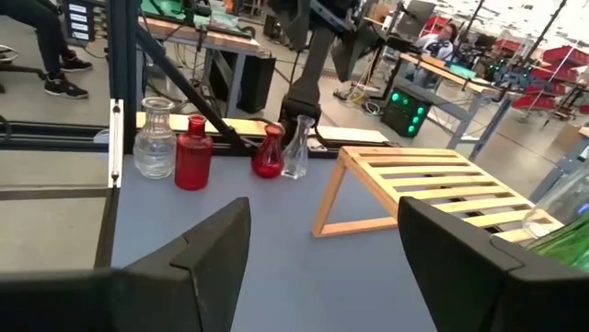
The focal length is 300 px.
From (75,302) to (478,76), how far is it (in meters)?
3.49

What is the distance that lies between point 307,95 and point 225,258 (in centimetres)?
59.1

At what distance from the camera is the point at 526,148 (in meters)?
3.91

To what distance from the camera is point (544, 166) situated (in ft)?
11.27

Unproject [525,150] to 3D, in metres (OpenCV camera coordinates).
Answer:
(2.962, -0.159, 3.766)

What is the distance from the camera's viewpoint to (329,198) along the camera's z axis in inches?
18.36

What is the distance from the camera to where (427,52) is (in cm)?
339.6

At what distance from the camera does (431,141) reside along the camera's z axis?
3.20 m

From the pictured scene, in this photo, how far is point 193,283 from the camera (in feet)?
0.20

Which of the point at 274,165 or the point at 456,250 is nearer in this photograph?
the point at 456,250

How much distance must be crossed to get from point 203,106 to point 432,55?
11.390ft

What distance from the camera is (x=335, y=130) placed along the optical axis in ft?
2.94

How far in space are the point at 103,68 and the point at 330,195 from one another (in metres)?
3.08

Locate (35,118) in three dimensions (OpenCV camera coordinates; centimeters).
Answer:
(-160.5, -27.8, 184.3)

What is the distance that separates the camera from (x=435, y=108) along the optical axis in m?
3.31

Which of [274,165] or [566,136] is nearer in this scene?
[274,165]

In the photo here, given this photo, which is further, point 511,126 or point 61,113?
point 511,126
